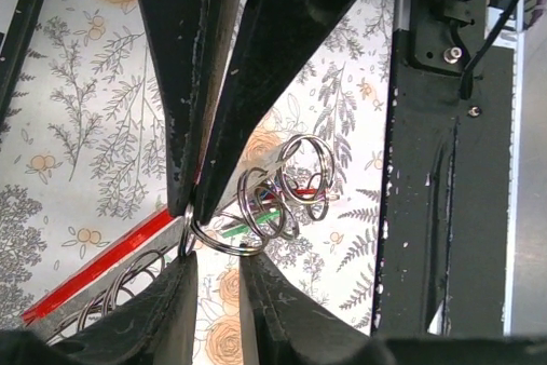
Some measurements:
left or right for the long red strip near (147, 230)
left
Approach-axis distance from fingertips to the long red strip near (147, 230), please. (in mm) Number only.
116
